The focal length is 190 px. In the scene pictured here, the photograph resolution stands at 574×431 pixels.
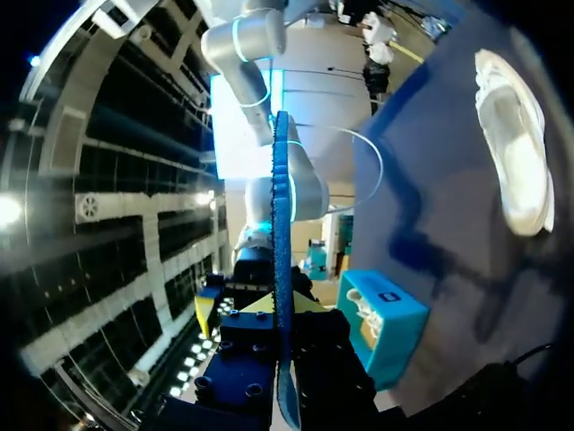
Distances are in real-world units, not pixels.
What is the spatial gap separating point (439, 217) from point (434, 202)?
0.042 m

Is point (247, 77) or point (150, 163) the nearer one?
point (247, 77)

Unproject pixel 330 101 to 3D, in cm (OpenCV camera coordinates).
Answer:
(54.2, -141.2, 191.1)

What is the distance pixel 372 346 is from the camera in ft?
1.795

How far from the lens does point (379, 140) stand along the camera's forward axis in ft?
2.111

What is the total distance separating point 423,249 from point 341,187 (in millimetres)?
1879

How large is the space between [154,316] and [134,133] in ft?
13.420

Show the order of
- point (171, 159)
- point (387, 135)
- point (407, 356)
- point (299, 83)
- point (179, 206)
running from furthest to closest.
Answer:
point (179, 206), point (171, 159), point (299, 83), point (387, 135), point (407, 356)

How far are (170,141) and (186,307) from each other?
14.734ft

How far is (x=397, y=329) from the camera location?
32.0cm

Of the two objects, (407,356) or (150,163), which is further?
(150,163)

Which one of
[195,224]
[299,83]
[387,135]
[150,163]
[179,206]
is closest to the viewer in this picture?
[387,135]

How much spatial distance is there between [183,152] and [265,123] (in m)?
4.844

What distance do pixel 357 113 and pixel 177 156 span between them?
13.729 ft

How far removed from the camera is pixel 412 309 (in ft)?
1.120

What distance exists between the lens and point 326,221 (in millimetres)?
1895

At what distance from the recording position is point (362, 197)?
84.8 centimetres

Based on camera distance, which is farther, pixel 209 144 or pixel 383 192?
pixel 209 144

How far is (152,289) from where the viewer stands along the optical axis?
3349 mm

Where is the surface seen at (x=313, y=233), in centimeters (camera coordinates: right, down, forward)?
(35.1, 16.1, 233.7)

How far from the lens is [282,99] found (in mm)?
1382

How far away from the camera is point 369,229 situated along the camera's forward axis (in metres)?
0.766

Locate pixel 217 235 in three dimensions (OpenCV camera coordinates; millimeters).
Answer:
(-2292, 532, 6140)
